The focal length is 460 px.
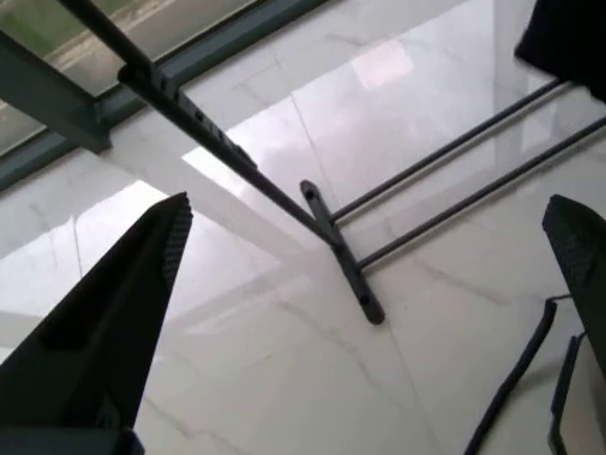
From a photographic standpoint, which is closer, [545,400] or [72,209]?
[545,400]

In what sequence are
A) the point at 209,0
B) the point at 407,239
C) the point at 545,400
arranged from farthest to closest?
the point at 209,0, the point at 407,239, the point at 545,400

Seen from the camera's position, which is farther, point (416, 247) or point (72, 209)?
point (72, 209)

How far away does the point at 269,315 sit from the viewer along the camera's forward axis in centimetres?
112.1

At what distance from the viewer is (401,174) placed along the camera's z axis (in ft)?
3.57

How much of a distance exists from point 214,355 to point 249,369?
10.2cm

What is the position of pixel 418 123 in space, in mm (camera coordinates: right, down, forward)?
(286, -259, 1136)

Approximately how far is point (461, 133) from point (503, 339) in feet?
1.59

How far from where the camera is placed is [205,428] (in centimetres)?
109.2

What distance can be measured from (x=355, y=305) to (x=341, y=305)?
0.03 meters

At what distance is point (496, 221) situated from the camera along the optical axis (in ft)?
3.28

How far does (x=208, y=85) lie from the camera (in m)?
1.41

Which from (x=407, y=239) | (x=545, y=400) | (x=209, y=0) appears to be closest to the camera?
(x=545, y=400)

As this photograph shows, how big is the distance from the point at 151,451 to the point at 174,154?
2.585 feet

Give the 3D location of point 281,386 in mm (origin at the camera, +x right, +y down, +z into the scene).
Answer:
(-50, 361, 1057)

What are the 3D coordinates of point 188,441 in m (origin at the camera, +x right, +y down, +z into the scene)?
(-0.269, 0.502, 1.099)

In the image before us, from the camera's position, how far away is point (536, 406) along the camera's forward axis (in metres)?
0.87

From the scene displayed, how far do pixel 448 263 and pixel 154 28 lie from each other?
1.04 m

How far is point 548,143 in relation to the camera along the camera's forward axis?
3.318ft

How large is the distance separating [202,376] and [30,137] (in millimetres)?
984

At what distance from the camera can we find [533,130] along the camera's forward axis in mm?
1030

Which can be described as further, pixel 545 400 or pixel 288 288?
pixel 288 288

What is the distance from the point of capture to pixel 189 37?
54.88 inches
